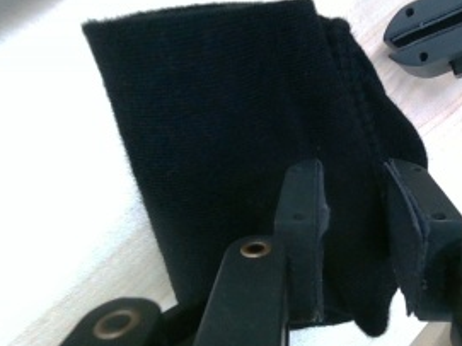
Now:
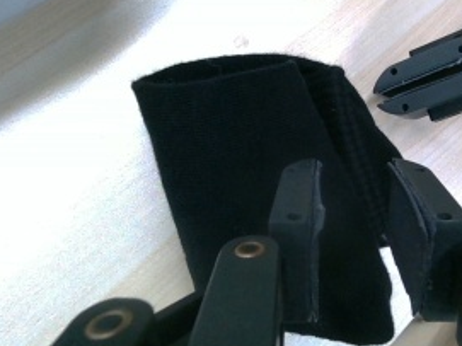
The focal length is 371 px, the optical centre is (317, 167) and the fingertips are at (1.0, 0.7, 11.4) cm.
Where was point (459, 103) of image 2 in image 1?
out of view
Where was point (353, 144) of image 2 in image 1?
[361, 118]
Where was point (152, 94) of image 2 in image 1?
[110, 42]
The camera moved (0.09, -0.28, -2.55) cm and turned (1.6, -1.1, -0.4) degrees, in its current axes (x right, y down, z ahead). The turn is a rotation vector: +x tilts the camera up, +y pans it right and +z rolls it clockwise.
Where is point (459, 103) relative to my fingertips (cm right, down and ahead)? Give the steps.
Same point in image 1: out of view, so can't triangulate
Estimated depth ≈ 14.8 cm
Right of the camera = (x - centre x) * depth / focal length = (459 - 317) * 14.8 / 371 = 5.7 cm
Down from the camera = (y - centre y) * depth / focal length = (103 - 167) * 14.8 / 371 = -2.6 cm
From the fingertips = (right, down, depth) - fingertips = (5.7, -2.6, 14.8) - (1.0, 0.7, 11.4) = (4.7, -3.3, 3.4) cm
Between the fingers? no
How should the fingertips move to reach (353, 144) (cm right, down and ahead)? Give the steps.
Same point in image 1: (361, 118)
Lens distortion: small
With the camera's turn undone = (361, 118) rotated by (-1.6, 1.1, 0.4) degrees = (368, 129)
Disparity in x = 368 - 353 = 15 px
Pixels from centre = 368 - 317 = 51 px
Depth = (focal length * move right - pixels from centre * move ahead) / disparity = (371 * 0.09 - 51 * (-2.55)) / 15 = (33.39 - (-130.05)) / 15 = 163.44 / 15 = 10.9 cm
Right of the camera = (x - centre x) * depth / focal length = (353 - 317) * 10.9 / 371 = 1.1 cm
Down from the camera = (y - centre y) * depth / focal length = (144 - 167) * 10.9 / 371 = -0.7 cm
From the fingertips = (right, down, depth) - fingertips = (1.1, -0.7, 10.9) - (1.0, 0.7, 11.4) = (0.1, -1.4, -0.5) cm
Between the fingers? maybe
